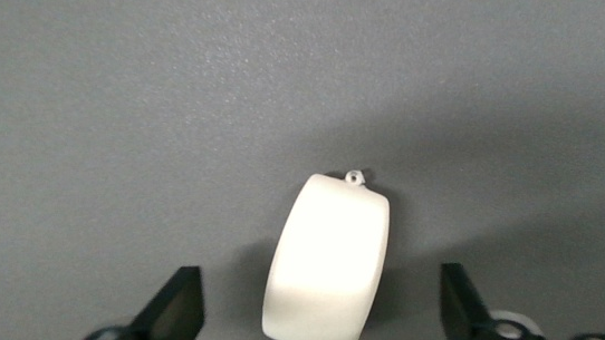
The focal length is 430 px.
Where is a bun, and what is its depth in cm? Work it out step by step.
Location: (328, 264)
Endpoints: (276, 244), (381, 276)
Span in the image = sqrt((381 - 276)^2 + (276 - 244)^2) = 110 px
Physical span: about 3.8 cm
Depth = focal length * physical span / span in the image = 430 * 3.8 / 110 = 14.9 cm
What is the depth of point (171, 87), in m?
0.176
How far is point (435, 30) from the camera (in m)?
0.169
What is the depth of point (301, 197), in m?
0.160
